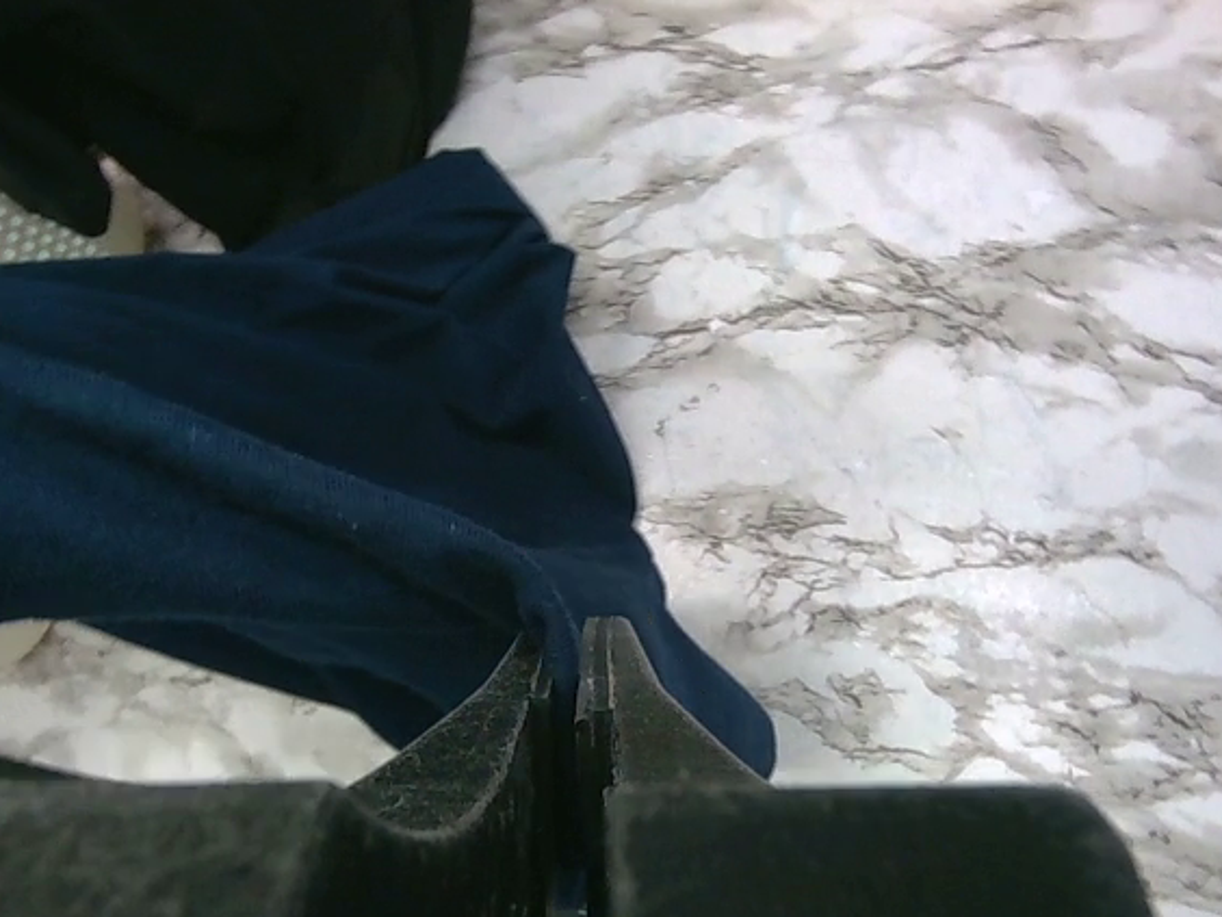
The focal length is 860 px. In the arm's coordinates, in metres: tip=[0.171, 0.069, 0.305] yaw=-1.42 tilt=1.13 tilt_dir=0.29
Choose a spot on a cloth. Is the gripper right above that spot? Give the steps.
Cloth: at (258, 113)
Where the gripper would land: (758, 692)
Offset right in the picture ≈ -0.247 m
Offset up in the picture ≈ 0.313 m
Picture right, in the arm's axes = (cos(yaw), sin(yaw)) = (cos(-1.42), sin(-1.42)) = (0.150, -0.989)
Picture up, in the arm's axes = (-sin(yaw), cos(yaw)) = (0.989, 0.150)
Move = offset right × picture right + offset up × picture up = -0.247 × (0.150, -0.989) + 0.313 × (0.989, 0.150) = (0.273, 0.291) m
Target = tip + move = (0.171, 0.069) + (0.273, 0.291) = (0.444, 0.360) m
Length of the move = √(0.273² + 0.291²) = 0.399 m
Lined up (within 0.02 m)? 0.399 ≥ 0.02, so no
